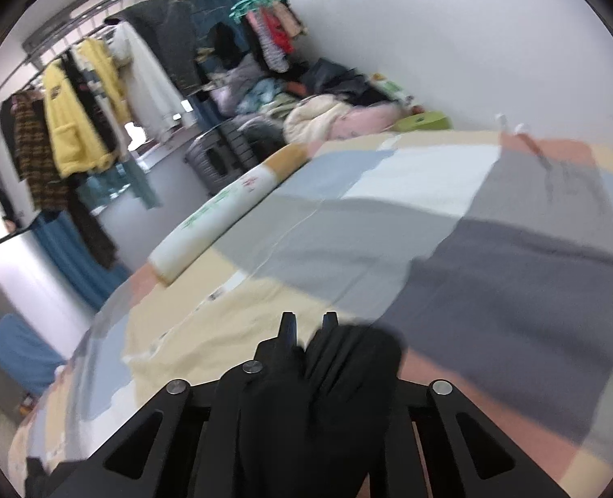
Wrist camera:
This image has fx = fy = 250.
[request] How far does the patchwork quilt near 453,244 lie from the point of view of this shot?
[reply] About 194 mm.
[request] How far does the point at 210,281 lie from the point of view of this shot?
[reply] About 345 mm.
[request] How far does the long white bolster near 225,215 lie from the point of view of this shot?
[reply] About 461 mm.
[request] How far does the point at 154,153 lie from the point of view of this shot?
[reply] About 1539 mm.
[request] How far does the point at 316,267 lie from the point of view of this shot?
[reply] About 258 mm.
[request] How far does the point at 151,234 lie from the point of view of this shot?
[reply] About 1681 mm.
